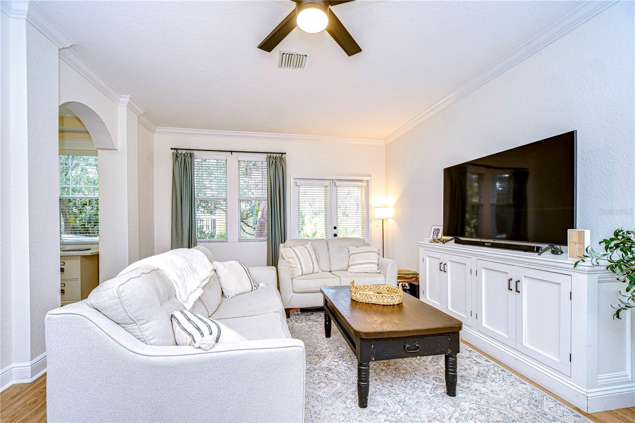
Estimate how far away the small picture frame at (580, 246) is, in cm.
192.2
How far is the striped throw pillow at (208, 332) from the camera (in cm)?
147.7
